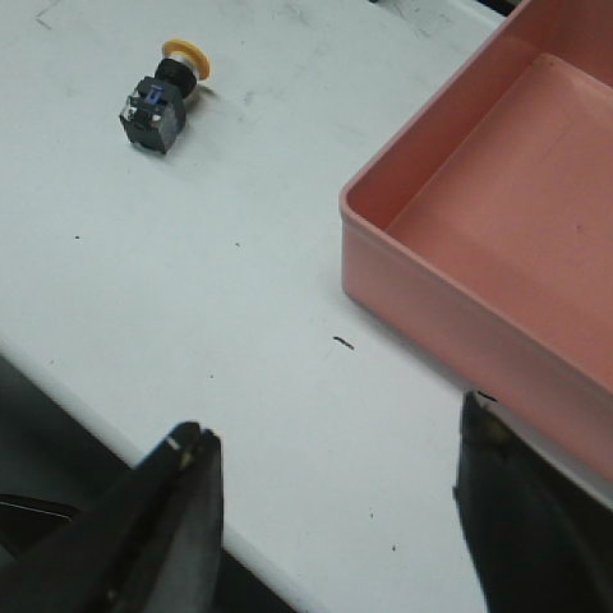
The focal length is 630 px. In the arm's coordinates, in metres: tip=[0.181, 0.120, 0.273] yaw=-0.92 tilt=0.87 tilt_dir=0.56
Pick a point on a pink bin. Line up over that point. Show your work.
Pink bin: at (542, 229)
Where the gripper would land: (292, 583)
Error right in the image ≈ 0.178 m
Error up in the image ≈ 0.232 m
Image right, in the arm's axes = (cos(yaw), sin(yaw)) = (cos(-0.92), sin(-0.92)) = (0.606, -0.796)
Image up, in the arm's axes = (-sin(yaw), cos(yaw)) = (0.796, 0.606)
Move = error right × image right + error up × image up = 0.178 × (0.606, -0.796) + 0.232 × (0.796, 0.606) = (0.293, -0.001) m
New position = tip + move = (0.181, 0.120) + (0.293, -0.001) = (0.474, 0.119) m
Length of the move = √(0.293² + (-0.001)²) = 0.293 m
Lined up before moving (within 0.02 m)? 0.293 ≥ 0.02, so no
